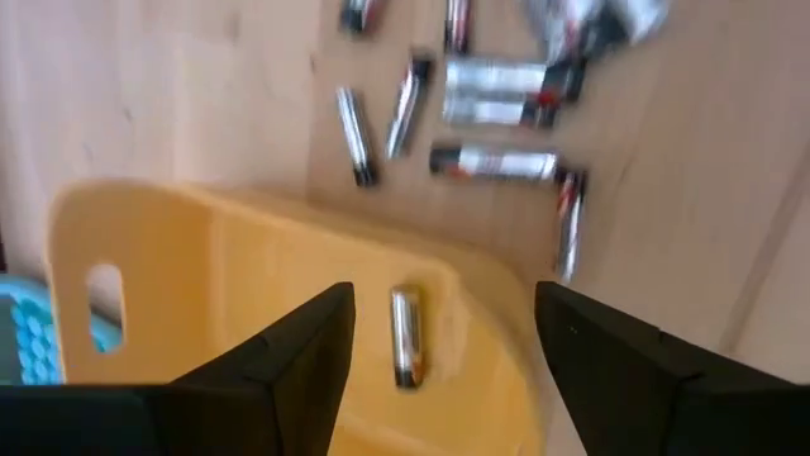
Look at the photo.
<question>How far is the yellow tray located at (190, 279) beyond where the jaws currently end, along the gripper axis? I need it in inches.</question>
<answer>approx. 4.6 inches</answer>
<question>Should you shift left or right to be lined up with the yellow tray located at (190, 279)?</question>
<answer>left</answer>
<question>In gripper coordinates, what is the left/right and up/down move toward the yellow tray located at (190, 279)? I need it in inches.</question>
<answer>left: 5.4 inches; down: 2.1 inches</answer>
